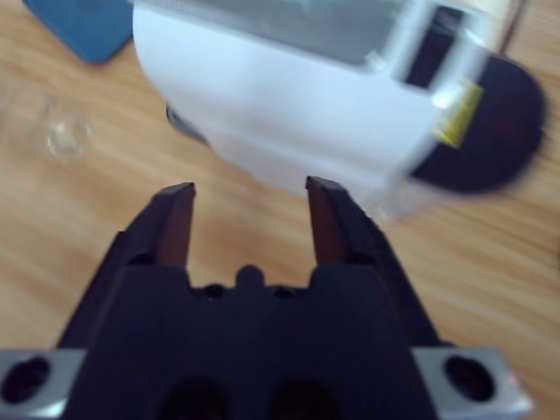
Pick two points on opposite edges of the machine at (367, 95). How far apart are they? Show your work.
Physical size ≈ 26.0 cm
Edge pixels: (134, 35), (542, 141)
Size in the image = √((542 − 134)² + (141 − 35)²) = 422 px
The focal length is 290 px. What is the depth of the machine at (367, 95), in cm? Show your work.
Depth = focal length × physical size ÷ size in the image = 290 × 26.0 ÷ 422 = 17.9 cm
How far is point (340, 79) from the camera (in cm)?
15.1
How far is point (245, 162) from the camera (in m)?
0.321
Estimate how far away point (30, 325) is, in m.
0.375
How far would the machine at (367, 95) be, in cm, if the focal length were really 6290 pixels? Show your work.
Depth = focal length × physical size ÷ size in the image = 6290 × 26.0 ÷ 422 = 387.5 cm
